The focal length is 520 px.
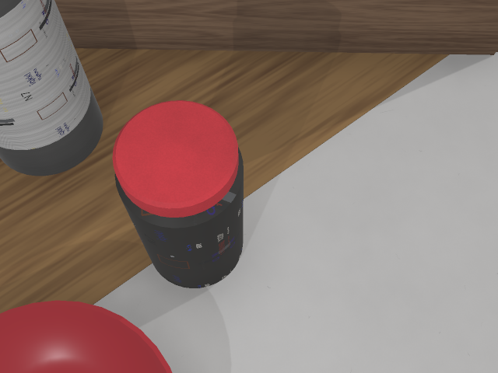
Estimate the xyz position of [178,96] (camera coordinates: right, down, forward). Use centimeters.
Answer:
(-6.0, -7.7, 44.0)

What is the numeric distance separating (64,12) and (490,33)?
359 mm

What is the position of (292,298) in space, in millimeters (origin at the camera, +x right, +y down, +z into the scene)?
(31, 79, 364)

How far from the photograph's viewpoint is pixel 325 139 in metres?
0.423

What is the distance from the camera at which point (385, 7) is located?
0.416 m

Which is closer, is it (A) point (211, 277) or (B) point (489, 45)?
(A) point (211, 277)

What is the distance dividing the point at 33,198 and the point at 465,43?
0.385m

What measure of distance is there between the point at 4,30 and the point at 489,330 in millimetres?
359

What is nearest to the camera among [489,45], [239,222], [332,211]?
[239,222]

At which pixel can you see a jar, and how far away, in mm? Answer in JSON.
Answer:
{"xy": [183, 189], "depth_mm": 247}

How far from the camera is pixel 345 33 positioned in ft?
1.454

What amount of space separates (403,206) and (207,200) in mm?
205

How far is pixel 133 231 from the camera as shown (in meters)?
0.384

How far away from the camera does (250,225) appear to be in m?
0.389

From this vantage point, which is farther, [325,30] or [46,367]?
[325,30]

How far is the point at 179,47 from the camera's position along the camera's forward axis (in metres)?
0.461

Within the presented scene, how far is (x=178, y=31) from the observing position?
443 millimetres

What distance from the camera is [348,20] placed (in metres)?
0.429
